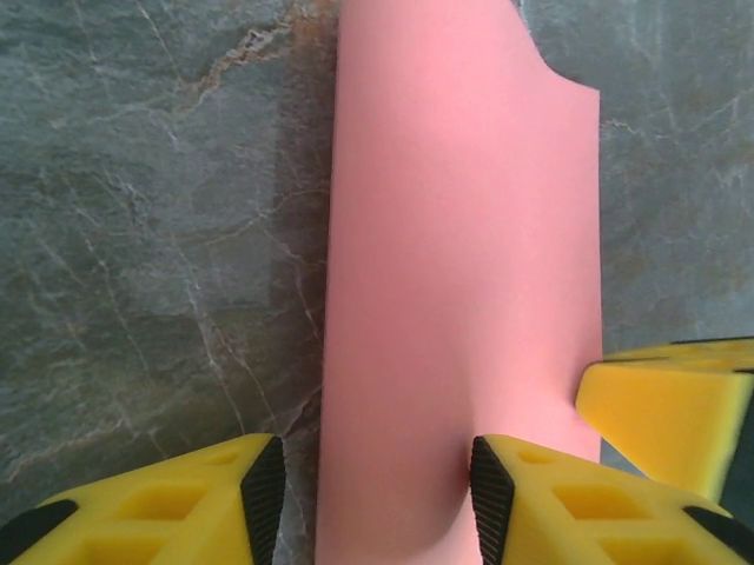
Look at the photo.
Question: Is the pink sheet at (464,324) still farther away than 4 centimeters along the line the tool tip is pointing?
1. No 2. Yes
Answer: 1

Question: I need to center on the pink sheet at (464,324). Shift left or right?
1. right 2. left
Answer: 1

